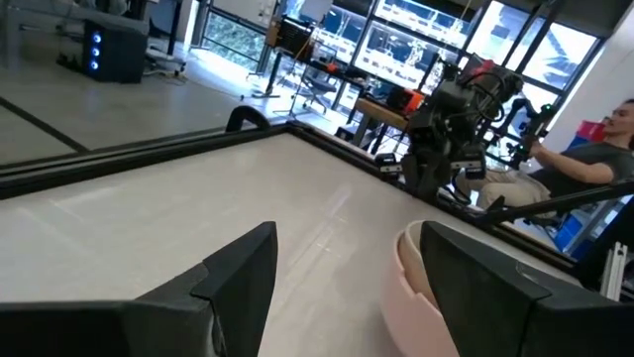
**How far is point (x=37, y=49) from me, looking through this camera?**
It's roughly 10.8 ft from the lens.

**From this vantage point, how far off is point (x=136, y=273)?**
0.9 ft from the camera.

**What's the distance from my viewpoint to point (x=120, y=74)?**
That's 10.7 ft.

